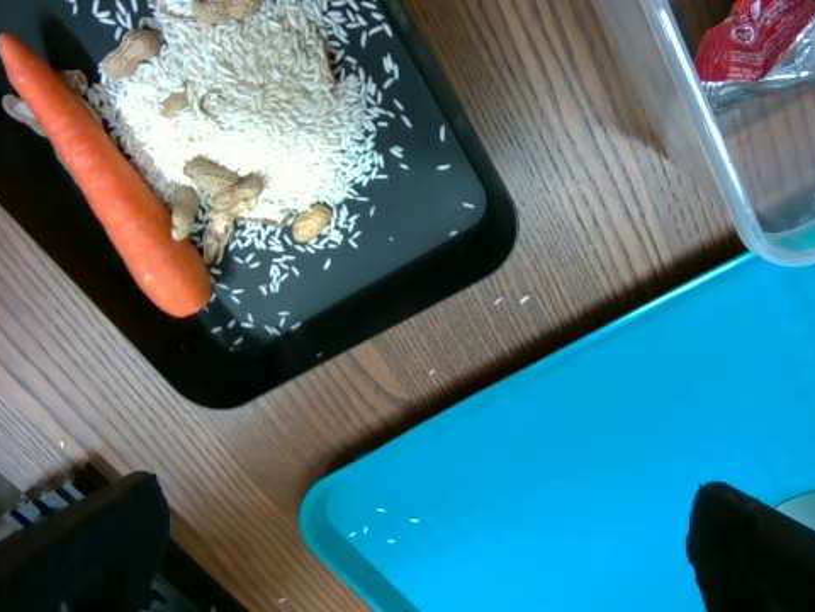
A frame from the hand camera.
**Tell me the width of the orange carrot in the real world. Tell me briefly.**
Best guess: 2.4 cm.

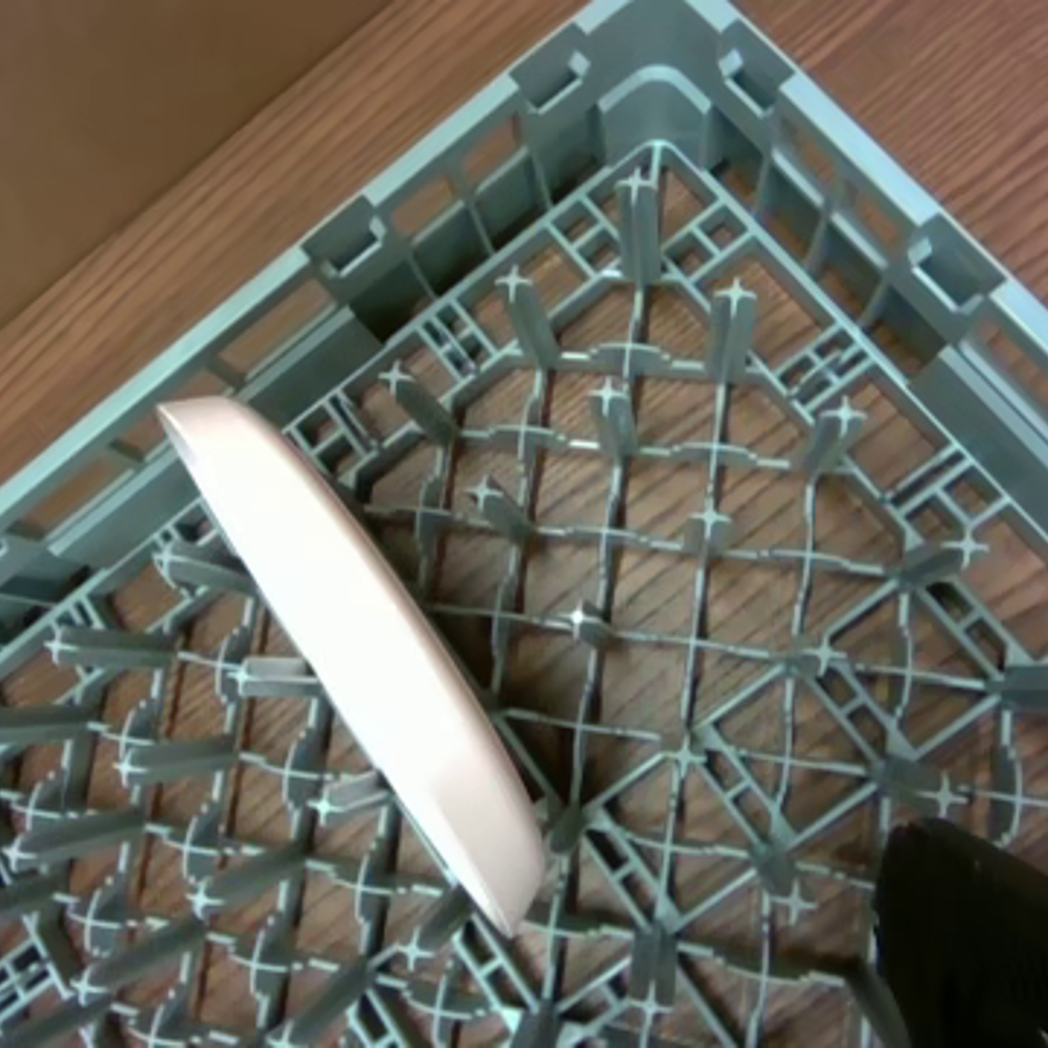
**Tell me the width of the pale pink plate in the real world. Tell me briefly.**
Best guess: 2.7 cm.

